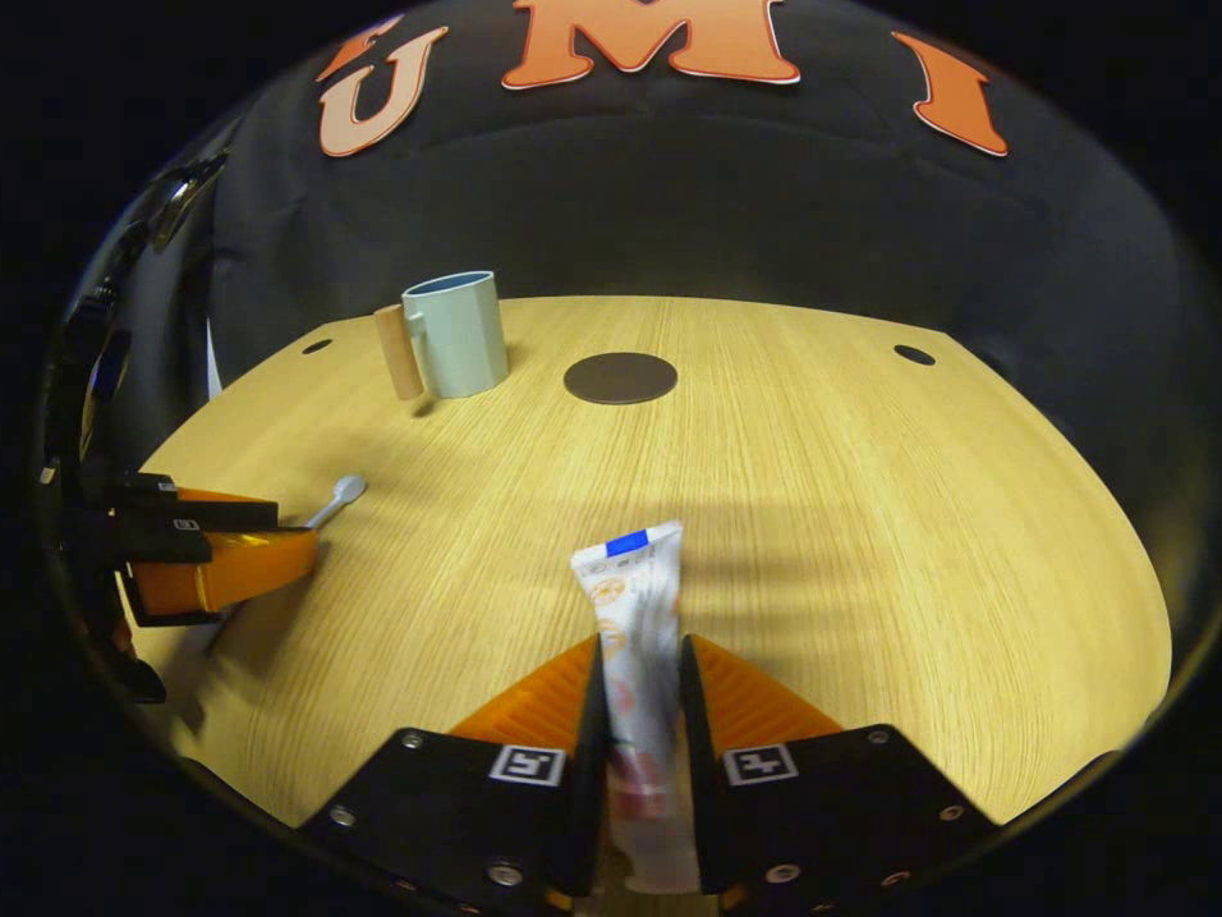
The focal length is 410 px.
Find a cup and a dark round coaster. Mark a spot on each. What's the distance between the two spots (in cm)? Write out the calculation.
Cup: pixel (445, 317), depth ≈ 24.8 cm
Dark round coaster: pixel (620, 377), depth ≈ 31.7 cm
Difference in the image plane ≈ 12.7 cm
Depth difference = 31.7 − 24.8 = 6.9 cm
Distance = √(difference in the image plane² + depth difference²) = √(12.7² + 6.9²) = 14.5 cm
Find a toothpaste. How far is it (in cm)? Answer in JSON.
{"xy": [626, 569], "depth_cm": 15.4}
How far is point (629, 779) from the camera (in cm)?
8.8
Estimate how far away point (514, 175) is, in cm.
37.4
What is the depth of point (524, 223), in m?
0.434
